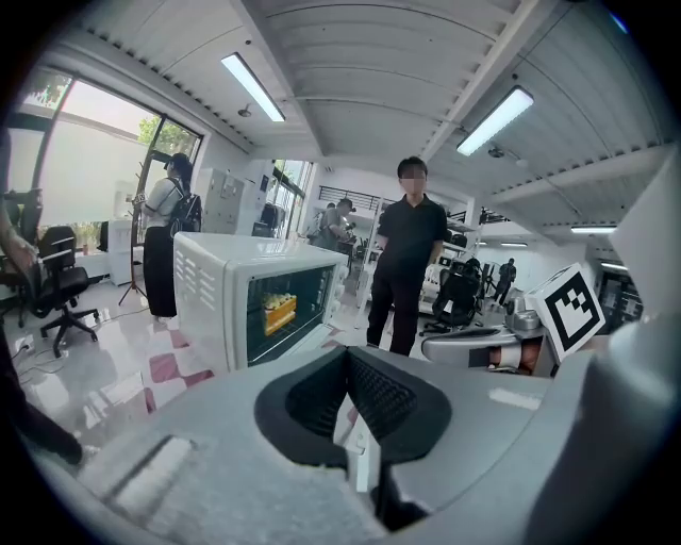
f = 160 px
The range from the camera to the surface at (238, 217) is 9.6 feet.
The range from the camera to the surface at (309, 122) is 6.3 feet.
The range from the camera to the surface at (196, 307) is 0.7 feet.
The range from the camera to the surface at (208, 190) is 6.7 feet.
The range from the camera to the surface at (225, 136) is 7.1 feet.
